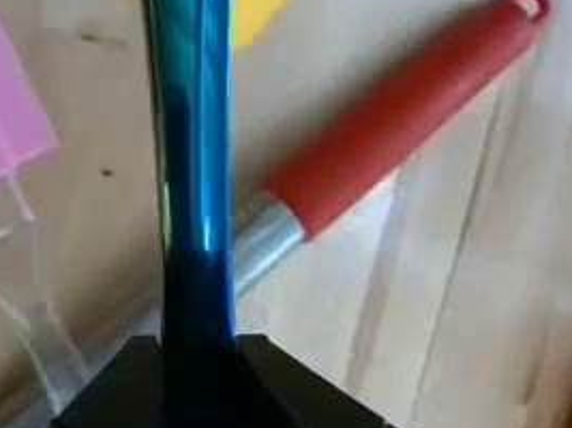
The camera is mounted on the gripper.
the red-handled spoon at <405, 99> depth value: 215 mm
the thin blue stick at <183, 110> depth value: 89 mm
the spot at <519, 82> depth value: 267 mm
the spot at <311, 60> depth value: 198 mm
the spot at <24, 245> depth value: 144 mm
